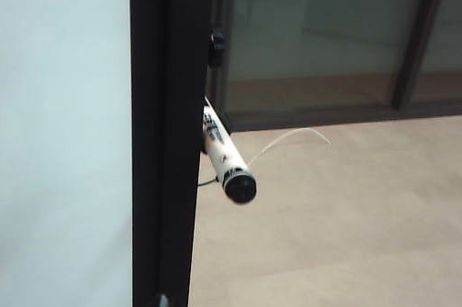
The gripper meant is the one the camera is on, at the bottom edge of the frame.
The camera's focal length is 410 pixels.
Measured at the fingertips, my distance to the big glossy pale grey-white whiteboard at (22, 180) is 16.0 centimetres.
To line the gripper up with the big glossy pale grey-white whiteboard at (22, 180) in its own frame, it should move 9.4 centimetres to the left and 5.4 centimetres down.
